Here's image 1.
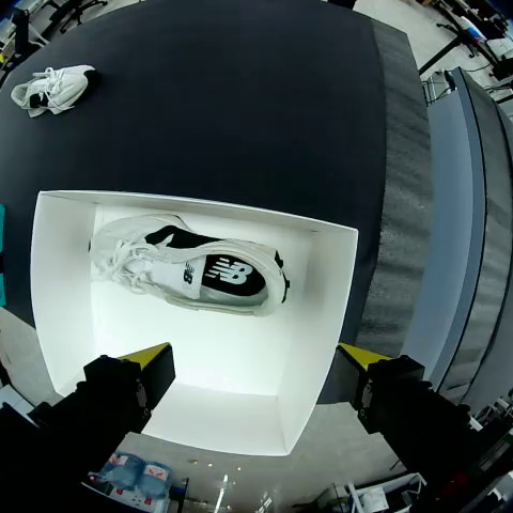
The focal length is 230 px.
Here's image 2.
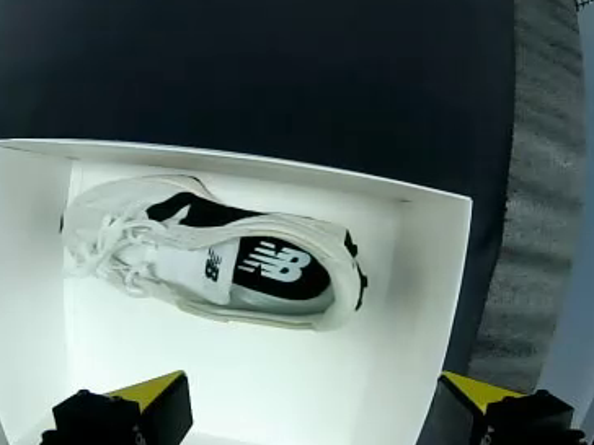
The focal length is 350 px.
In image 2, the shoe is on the left.
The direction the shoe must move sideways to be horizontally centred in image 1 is right.
